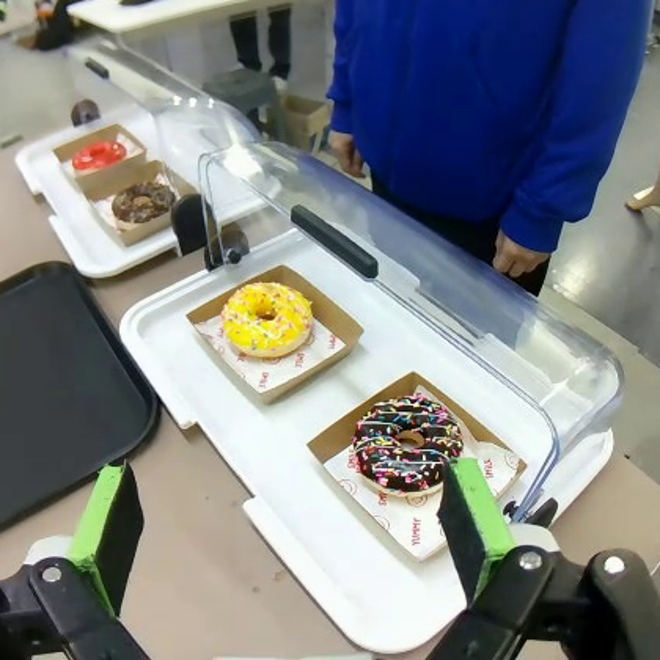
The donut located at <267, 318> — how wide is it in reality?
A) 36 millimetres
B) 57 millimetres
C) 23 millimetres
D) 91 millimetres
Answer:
D
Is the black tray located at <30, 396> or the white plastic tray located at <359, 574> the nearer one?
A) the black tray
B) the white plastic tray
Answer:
B
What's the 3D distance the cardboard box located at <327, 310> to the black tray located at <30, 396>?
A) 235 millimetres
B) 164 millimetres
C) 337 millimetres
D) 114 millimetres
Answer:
C
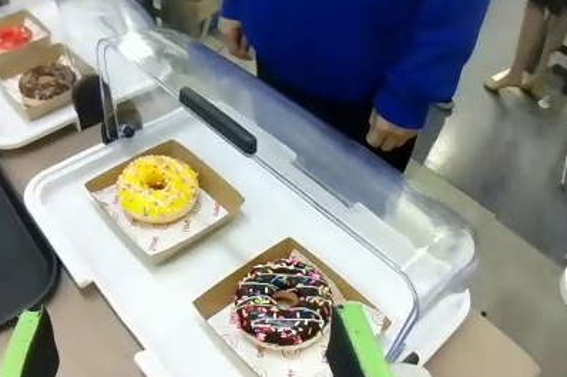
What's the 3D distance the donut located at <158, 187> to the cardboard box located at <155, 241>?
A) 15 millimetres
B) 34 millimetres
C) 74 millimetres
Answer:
C
